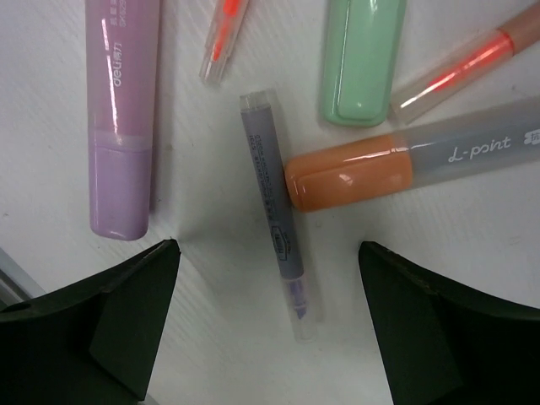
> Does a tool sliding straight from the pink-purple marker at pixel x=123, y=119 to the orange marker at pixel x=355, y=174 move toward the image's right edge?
Yes.
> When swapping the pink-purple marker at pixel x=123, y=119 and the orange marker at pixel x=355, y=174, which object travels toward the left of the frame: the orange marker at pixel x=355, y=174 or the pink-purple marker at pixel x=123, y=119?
The orange marker.
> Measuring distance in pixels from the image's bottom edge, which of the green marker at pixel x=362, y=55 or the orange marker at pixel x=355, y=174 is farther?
The green marker.
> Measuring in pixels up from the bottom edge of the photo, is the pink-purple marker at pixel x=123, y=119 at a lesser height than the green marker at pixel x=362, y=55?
Yes.
